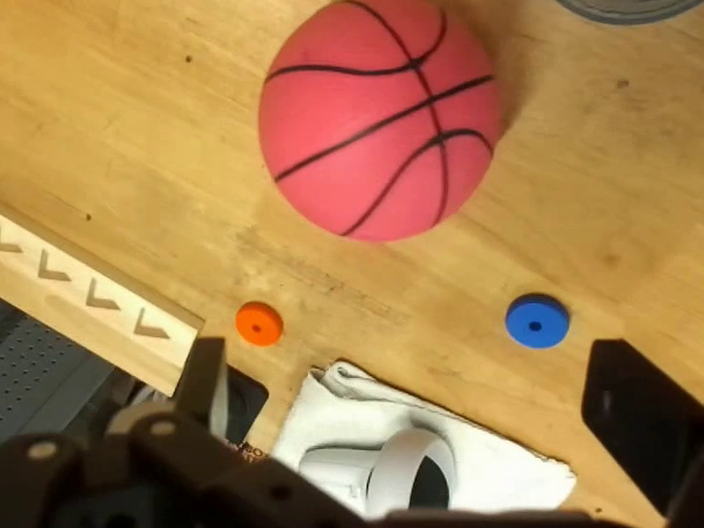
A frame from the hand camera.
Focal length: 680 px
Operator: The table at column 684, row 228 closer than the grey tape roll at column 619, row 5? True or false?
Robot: False
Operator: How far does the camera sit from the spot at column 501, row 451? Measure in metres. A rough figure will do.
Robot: Maybe 0.52 metres.
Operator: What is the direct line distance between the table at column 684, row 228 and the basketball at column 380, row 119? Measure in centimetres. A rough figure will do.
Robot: approx 20 centimetres
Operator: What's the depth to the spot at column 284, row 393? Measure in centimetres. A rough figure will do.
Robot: 56 centimetres from the camera.
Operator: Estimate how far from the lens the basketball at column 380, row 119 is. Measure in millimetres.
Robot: Depth: 292 millimetres.
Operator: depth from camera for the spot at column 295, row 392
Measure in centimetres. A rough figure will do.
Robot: That's 56 centimetres.
